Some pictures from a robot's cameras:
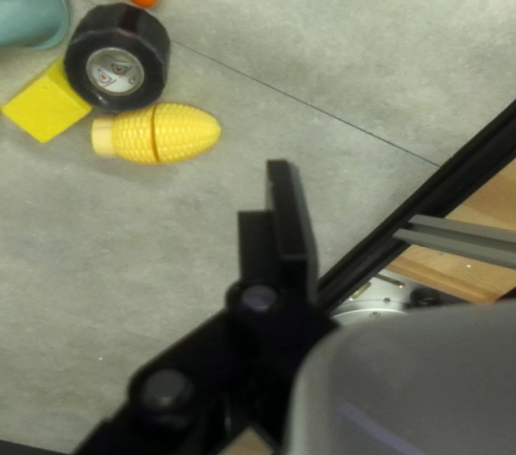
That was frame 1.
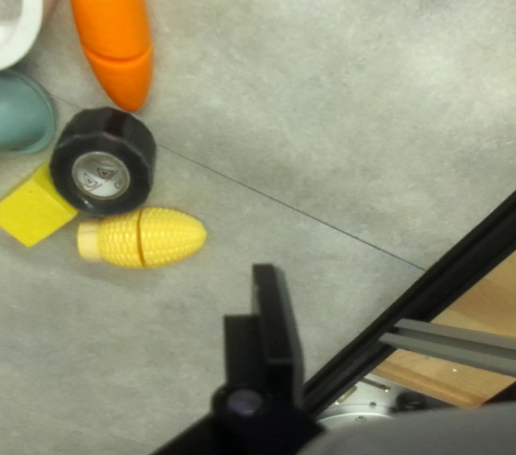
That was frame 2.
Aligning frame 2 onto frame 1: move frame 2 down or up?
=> up
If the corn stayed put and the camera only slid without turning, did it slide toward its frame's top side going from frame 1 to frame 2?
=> yes
